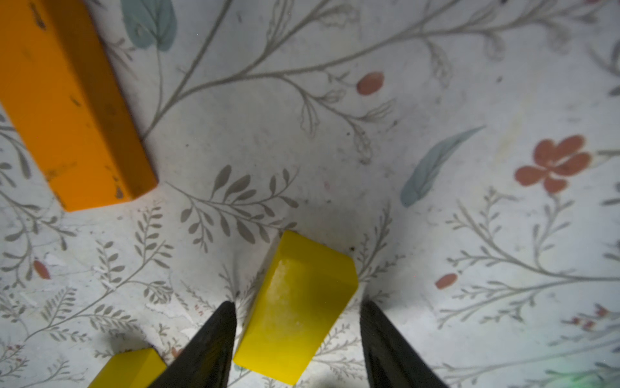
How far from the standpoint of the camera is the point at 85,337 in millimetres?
122

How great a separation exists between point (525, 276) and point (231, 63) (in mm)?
130

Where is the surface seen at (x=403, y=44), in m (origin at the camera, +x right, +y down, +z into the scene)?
(0.030, -0.039, 0.062)

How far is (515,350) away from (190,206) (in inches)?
6.06

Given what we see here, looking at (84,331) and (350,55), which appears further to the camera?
(84,331)

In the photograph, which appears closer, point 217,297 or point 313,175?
point 313,175

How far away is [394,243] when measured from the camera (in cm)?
8.4

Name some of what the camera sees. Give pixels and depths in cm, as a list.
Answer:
- orange wooden brick [66, 100]: 6.3 cm
- yellow oblong wooden brick [302, 275]: 7.3 cm

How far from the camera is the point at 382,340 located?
74mm

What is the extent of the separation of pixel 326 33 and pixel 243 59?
0.085ft

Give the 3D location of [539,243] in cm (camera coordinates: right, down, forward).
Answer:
(8.8, 1.8, 7.9)

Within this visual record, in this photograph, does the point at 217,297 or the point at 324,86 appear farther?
the point at 217,297

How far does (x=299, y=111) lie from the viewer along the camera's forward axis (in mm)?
71

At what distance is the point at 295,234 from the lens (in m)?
0.085

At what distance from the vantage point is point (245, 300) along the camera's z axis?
0.334 ft

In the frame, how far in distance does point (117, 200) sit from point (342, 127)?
0.078m

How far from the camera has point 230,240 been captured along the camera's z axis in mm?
91

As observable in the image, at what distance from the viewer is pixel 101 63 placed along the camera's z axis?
6.8 centimetres
